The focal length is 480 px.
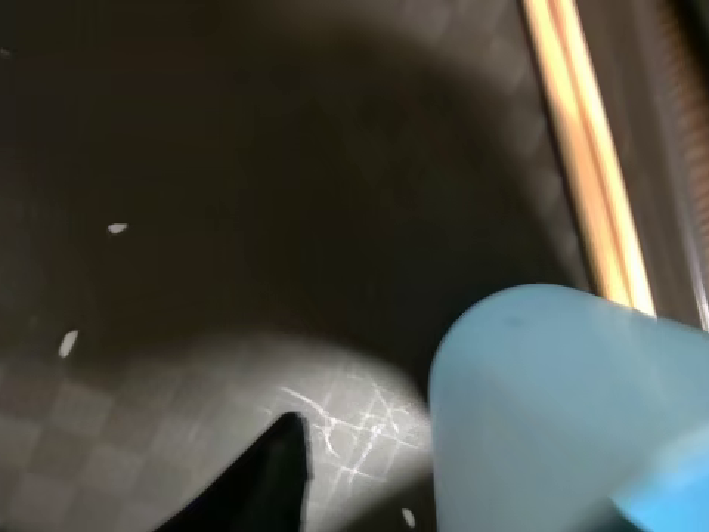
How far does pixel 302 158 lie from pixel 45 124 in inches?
2.27

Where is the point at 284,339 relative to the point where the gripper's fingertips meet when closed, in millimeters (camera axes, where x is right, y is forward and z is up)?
(-26, 33, 15)

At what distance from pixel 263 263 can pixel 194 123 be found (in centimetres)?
3.7

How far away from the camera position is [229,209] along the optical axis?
12.2 centimetres

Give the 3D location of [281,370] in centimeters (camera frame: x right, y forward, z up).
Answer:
(-1.9, 12.9, -2.7)

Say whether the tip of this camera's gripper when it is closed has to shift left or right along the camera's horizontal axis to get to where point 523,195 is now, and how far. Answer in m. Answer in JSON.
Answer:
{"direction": "right", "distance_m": 0.040}

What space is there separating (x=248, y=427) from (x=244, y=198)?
60 mm

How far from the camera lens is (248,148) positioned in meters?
0.12

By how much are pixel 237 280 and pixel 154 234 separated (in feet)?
0.07

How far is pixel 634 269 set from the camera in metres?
0.13

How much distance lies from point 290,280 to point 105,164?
0.166 feet

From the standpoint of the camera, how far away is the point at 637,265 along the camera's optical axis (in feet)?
0.44

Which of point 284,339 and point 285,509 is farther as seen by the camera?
point 284,339

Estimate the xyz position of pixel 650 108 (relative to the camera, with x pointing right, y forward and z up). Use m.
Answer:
(0.083, 0.127, 0.044)

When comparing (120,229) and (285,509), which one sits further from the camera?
(120,229)

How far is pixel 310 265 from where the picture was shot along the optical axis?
4.96 inches

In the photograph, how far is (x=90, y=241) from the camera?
119 millimetres

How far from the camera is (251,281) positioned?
0.12 metres

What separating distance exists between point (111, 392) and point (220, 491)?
74mm

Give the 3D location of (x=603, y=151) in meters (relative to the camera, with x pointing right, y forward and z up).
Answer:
(0.070, 0.128, 0.032)

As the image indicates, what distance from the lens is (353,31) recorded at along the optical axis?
0.12 meters

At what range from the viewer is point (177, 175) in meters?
0.12

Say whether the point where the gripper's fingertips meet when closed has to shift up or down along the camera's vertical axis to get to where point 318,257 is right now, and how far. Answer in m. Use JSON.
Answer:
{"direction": "up", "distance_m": 0.036}

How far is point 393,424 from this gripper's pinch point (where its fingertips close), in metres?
0.04
